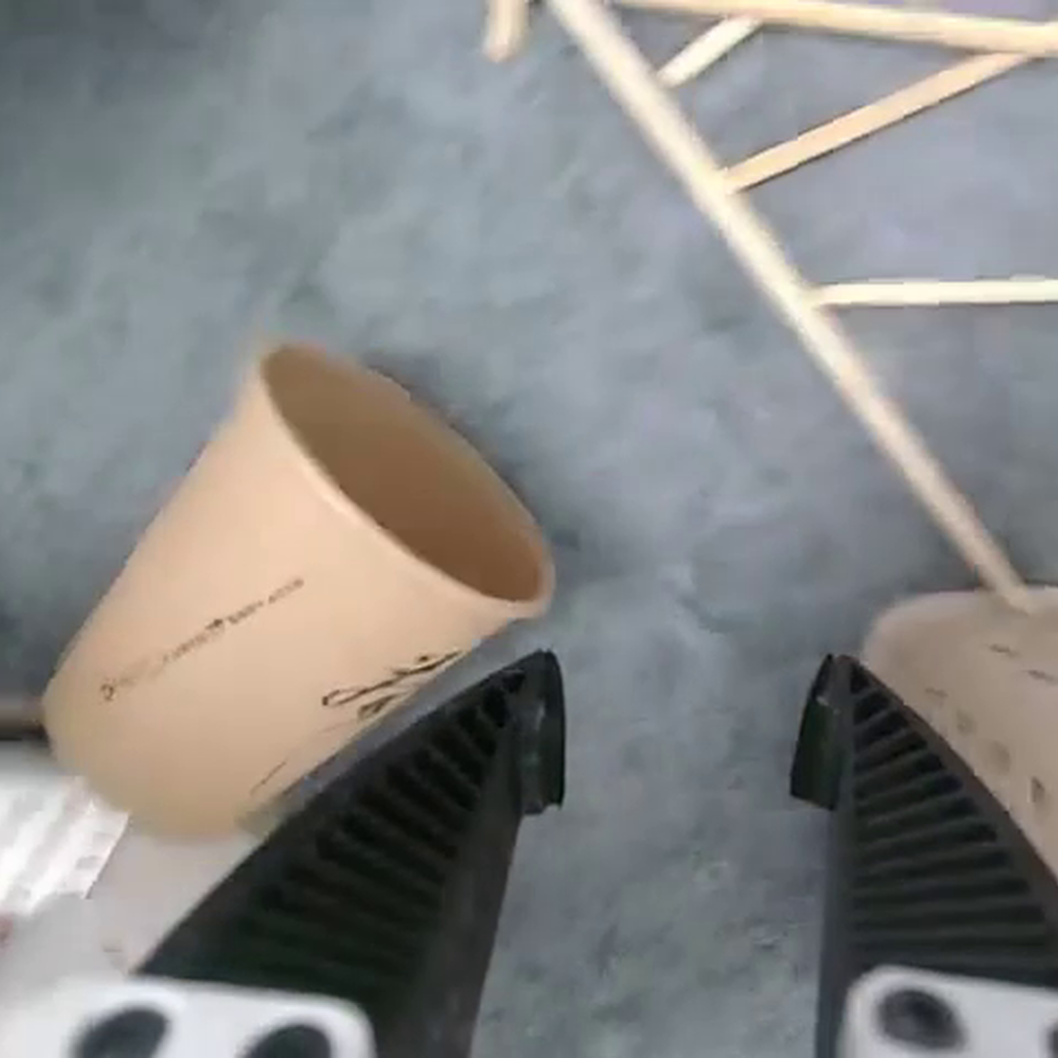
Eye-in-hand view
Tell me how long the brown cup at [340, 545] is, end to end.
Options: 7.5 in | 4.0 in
4.0 in
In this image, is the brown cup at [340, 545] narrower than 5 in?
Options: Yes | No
Yes
